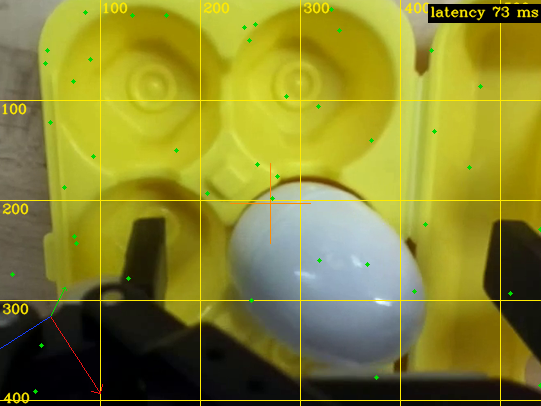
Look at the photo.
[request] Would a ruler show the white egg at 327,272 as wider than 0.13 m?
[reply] No
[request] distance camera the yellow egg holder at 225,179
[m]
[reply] Roughly 0.167 m
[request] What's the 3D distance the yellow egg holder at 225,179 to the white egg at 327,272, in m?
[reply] Roughly 0.038 m
